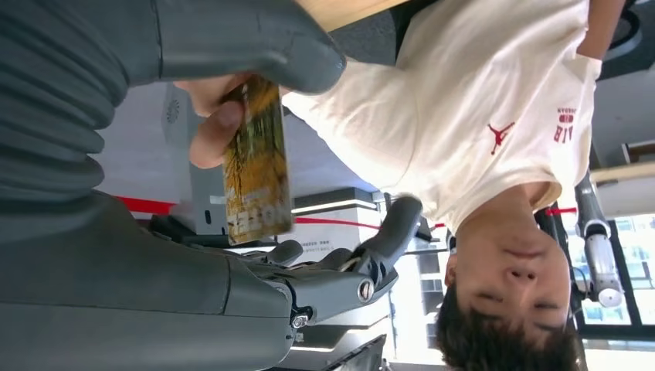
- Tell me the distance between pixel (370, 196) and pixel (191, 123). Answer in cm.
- 484.6 centimeters
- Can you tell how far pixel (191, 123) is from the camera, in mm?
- 1143 millimeters
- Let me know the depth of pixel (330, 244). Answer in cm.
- 534.1 centimeters
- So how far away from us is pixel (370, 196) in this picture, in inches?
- 229.0 inches
